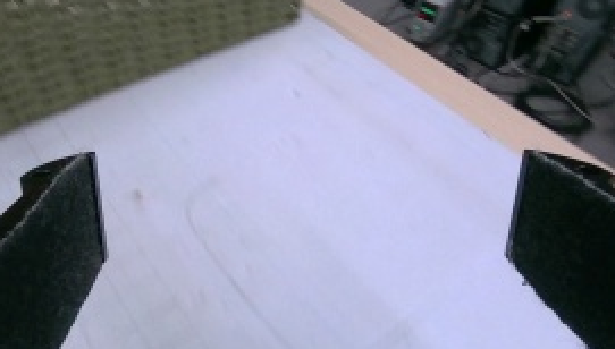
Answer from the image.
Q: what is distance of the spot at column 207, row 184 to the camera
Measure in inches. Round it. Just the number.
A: 13
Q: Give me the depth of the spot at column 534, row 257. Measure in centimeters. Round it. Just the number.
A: 10
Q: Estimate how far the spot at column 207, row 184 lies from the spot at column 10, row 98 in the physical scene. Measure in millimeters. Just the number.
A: 147
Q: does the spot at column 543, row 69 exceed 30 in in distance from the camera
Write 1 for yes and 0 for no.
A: 1
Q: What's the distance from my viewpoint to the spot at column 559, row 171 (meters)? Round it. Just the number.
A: 0.09
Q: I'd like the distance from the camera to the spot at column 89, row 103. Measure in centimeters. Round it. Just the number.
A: 36
